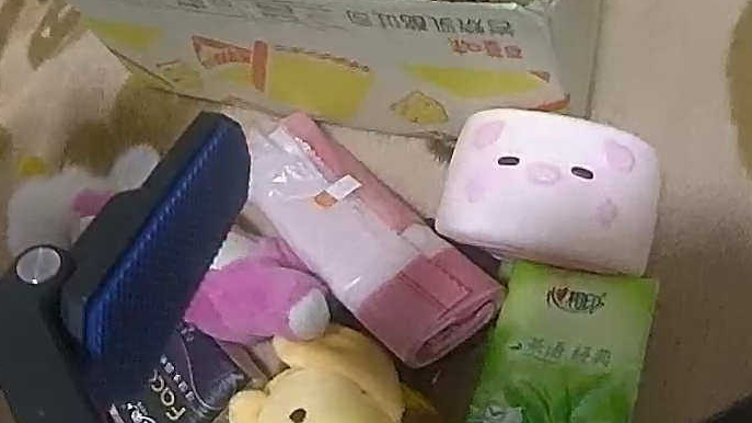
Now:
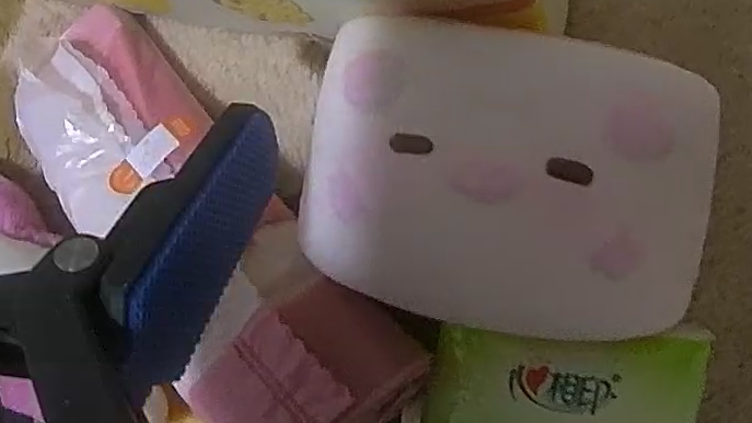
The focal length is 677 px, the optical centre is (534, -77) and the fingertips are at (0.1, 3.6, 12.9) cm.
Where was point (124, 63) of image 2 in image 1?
[318, 144]
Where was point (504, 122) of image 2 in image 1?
[554, 151]
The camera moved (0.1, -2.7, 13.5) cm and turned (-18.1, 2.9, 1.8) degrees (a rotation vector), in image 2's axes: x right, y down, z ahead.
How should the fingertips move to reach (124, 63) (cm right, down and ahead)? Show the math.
In image 1: (318, 144)
Lens distortion: too large to triangulate
Depth ~ 15.0 cm
Right of the camera ~ -10.7 cm
Down from the camera ~ 3.6 cm
From the fingertips = (right, down, depth) - fingertips = (-10.7, 3.6, 15.0) - (0.1, 3.6, 12.9) = (-10.8, 0.0, 2.1) cm
Would closing now pinch that exact spot? no
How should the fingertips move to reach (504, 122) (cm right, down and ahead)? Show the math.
In image 1: (554, 151)
Lens distortion: small
Without the rotation = (554, 151) rotated by (18.1, -2.9, -1.8) degrees = (523, -71)
Disparity in y = -71 - 122 = -193 px
Pixels from centre = -71 - (-77) = 6 px
Depth = (focal length * move down - pixels from centre * move ahead) / disparity = (677 * (-2.7) - 6 * 13.5) / (-193) = (-1827.9 - 81) / (-193) = -1908.9 / (-193) = 9.9 cm
Right of the camera = (x - centre x) * depth / focal length = (504 - 534) * 9.9 / 677 = -0.4 cm
Down from the camera = (y - centre y) * depth / focal length = (122 - (-77)) * 9.9 / 677 = 2.9 cm
From the fingertips = (right, down, depth) - fingertips = (-0.4, 2.9, 9.9) - (0.1, 3.6, 12.9) = (-0.5, -0.7, -3.0) cm
Would closing now pinch that exact spot? maybe
